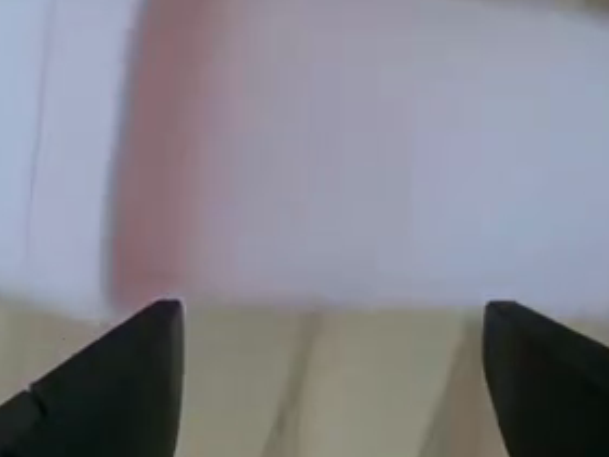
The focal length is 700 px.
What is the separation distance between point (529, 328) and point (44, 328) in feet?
0.606

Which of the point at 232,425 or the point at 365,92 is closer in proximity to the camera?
the point at 365,92

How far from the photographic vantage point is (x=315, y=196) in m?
0.213

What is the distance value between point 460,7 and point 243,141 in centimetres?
7.4

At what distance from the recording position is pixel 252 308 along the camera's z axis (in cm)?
22.5

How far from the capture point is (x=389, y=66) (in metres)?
0.204

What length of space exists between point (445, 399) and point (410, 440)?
1.8 centimetres

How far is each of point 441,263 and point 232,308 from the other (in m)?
0.067

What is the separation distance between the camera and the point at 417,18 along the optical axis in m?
0.202

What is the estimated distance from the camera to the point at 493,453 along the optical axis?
22.4cm

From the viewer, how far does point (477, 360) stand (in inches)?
8.65

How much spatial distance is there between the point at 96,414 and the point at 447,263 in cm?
15.8

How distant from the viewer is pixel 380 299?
219 mm

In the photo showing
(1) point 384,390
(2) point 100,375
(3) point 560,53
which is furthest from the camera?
(1) point 384,390

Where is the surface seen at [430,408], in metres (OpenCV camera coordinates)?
(0.039, 0.057, 0.224)

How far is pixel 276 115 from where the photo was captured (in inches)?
8.21

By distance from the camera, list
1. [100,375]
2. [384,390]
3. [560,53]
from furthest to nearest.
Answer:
1. [384,390]
2. [560,53]
3. [100,375]

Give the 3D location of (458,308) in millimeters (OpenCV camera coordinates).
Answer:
(47, 24, 217)

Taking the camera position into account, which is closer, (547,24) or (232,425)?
(547,24)

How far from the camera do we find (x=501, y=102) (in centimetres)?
20.1

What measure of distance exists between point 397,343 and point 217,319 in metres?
0.058

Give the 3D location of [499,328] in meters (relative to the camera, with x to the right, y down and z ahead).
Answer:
(0.028, 0.014, 0.103)

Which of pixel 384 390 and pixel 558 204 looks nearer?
pixel 558 204
